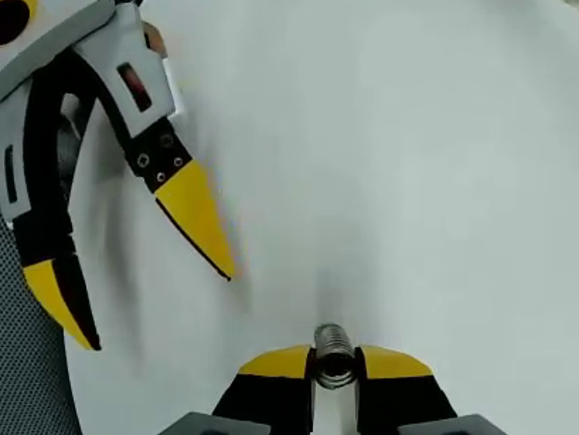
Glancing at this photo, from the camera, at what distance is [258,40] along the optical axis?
0.214 meters

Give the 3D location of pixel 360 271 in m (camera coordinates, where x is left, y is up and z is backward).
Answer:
(-0.039, -0.030, -0.162)

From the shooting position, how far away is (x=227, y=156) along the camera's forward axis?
7.34 inches

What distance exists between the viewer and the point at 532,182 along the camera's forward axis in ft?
0.549

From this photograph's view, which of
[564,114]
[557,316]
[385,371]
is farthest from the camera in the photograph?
[564,114]

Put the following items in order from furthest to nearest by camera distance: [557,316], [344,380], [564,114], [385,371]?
[564,114] > [557,316] > [344,380] > [385,371]

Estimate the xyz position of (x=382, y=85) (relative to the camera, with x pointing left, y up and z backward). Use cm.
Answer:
(-6.5, 9.6, -19.4)

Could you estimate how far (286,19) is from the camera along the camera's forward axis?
0.722 ft

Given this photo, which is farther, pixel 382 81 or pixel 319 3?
pixel 319 3

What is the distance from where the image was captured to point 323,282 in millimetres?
162

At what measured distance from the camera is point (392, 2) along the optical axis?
22.3 cm

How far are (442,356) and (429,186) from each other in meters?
0.105

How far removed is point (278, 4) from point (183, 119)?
5.63 inches

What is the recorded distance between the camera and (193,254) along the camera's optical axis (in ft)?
0.562

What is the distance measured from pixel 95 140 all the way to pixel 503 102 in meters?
0.332

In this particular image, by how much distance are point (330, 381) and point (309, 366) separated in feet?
0.063

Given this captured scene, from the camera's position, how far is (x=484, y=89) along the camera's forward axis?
191 mm

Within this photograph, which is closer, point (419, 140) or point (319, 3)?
point (419, 140)

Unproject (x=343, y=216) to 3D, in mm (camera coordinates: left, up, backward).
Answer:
(-31, 1, -171)

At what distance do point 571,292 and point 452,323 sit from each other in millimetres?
112

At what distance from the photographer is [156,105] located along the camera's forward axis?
0.107 metres

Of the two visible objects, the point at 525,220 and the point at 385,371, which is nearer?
the point at 385,371

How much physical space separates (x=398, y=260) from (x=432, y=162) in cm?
6.9
